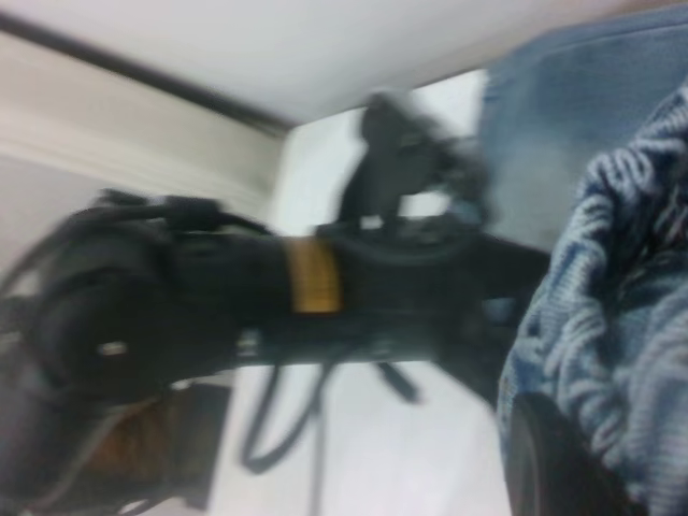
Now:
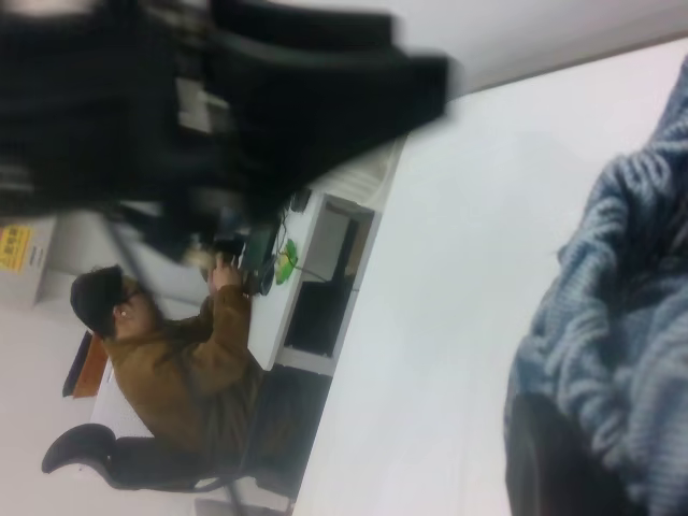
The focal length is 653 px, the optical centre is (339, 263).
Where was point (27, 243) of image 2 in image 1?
out of view
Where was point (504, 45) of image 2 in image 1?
[366, 69]
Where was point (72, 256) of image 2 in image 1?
out of view
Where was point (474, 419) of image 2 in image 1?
[348, 411]
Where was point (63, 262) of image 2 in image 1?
out of view
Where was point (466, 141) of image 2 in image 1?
[338, 157]
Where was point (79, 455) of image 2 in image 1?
out of view
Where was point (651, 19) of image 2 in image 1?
[482, 46]
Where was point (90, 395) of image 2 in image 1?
out of view
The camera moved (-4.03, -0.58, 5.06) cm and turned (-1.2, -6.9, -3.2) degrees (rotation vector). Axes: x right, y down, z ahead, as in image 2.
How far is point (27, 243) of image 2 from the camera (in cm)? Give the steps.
Same point in image 1: out of view, so can't triangulate
Depth ≈ 305.3 cm
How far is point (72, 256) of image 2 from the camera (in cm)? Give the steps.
Same point in image 1: out of view, so can't triangulate
Depth ≈ 317.8 cm
